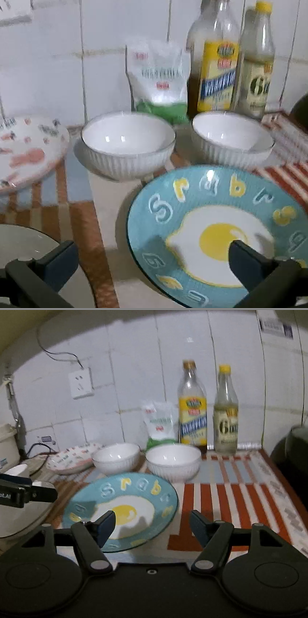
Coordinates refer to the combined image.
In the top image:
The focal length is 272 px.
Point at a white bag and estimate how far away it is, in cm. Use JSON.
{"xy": [158, 76], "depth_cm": 44.8}
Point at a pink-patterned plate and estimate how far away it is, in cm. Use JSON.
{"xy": [6, 156], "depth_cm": 38.2}
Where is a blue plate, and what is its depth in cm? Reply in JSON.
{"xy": [221, 210], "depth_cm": 30.9}
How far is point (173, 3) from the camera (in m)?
0.396
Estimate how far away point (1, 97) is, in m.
0.405
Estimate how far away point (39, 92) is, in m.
0.426
